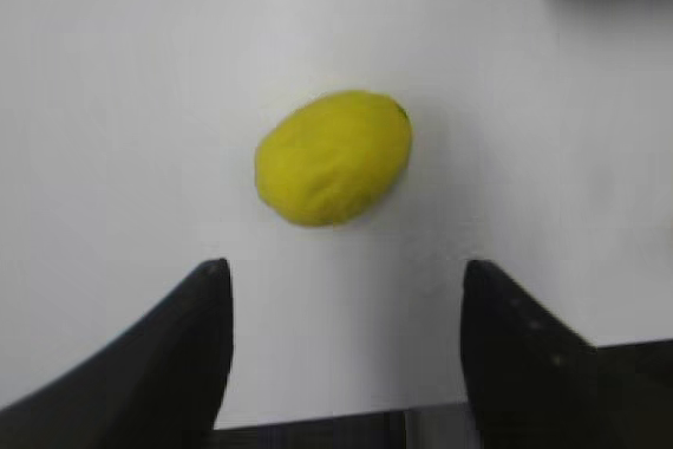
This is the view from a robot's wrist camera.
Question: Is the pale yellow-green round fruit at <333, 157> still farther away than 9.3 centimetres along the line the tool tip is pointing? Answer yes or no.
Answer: yes

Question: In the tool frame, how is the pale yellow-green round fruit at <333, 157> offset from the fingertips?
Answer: left 0.5 centimetres, then down 3.0 centimetres, then forward 16.0 centimetres

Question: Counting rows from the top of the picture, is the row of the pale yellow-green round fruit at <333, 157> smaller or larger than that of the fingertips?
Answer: smaller

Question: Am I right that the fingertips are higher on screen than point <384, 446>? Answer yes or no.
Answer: yes

